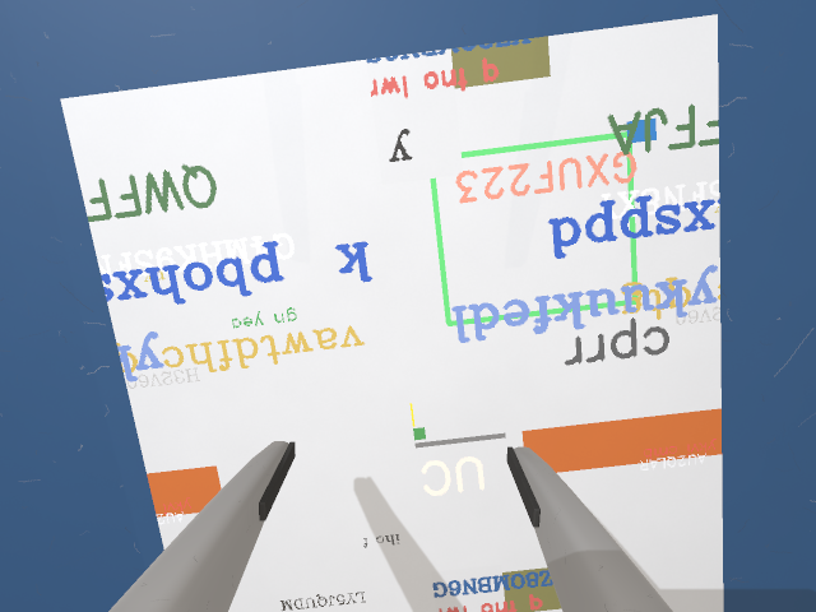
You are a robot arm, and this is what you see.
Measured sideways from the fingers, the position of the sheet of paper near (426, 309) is 8 millimeters right.
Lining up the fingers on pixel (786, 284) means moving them 132 millimeters right and 43 millimeters up.
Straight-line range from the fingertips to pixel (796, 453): 150 millimeters.
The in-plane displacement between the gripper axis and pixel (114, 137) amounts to 94 millimeters left and 91 millimeters up.
